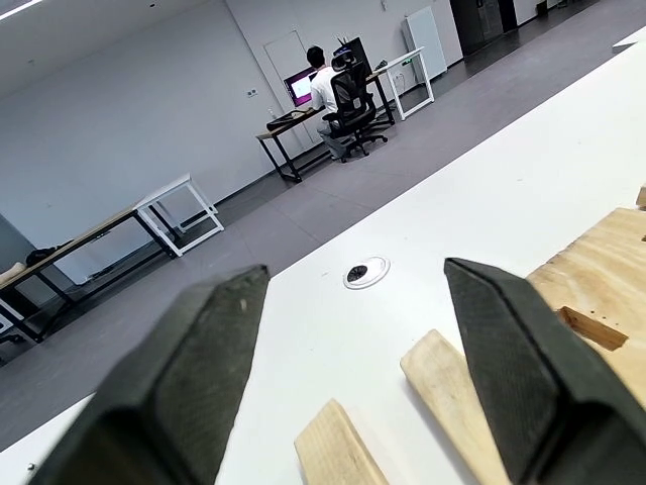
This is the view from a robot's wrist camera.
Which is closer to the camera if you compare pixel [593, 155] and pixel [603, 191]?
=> Looks like pixel [603, 191].
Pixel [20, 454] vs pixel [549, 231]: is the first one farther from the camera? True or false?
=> True.
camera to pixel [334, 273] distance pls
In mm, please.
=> Its depth is about 394 mm.
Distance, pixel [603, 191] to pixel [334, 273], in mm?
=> Close to 298 mm.
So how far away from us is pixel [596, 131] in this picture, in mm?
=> Its depth is about 397 mm.
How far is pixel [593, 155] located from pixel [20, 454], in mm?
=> My estimate is 815 mm.
